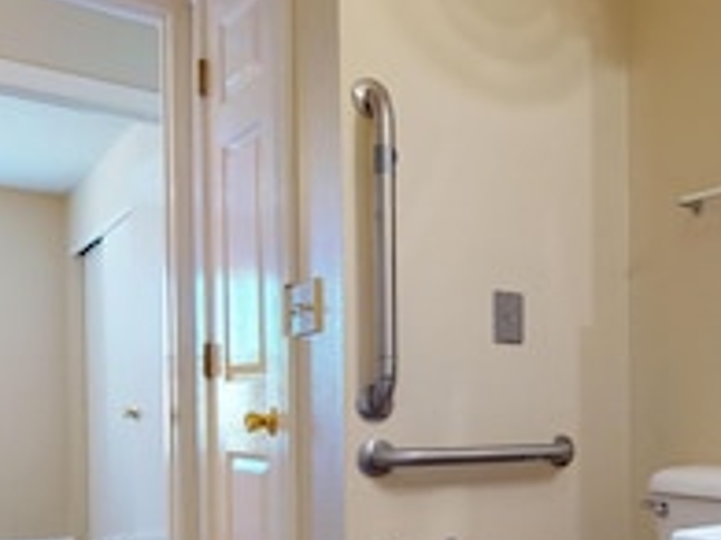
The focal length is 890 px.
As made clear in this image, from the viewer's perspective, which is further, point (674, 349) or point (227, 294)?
point (227, 294)

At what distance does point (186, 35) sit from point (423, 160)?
1.05m

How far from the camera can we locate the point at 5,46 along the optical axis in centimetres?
368

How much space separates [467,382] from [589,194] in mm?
539

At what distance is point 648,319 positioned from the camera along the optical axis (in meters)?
1.96

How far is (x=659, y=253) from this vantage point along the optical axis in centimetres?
194

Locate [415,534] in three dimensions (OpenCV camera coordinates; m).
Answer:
(0.11, 0.52, 1.78)

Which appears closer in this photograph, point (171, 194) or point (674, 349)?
point (674, 349)

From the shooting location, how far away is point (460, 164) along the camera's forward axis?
6.31 feet

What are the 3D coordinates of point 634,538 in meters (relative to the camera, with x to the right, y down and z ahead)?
(0.62, 0.62, 1.94)

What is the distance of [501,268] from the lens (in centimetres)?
193

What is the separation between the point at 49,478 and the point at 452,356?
521 cm

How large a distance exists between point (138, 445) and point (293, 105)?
10.7 feet

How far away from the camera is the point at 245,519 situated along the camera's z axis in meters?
2.28

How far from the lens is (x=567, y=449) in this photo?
189cm

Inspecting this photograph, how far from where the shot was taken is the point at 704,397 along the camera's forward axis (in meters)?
1.76

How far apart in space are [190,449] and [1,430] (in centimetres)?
419

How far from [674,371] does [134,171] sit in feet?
11.6

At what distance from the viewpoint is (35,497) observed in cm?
643

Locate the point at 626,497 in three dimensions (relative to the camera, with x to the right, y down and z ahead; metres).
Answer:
(0.61, 0.52, 1.96)
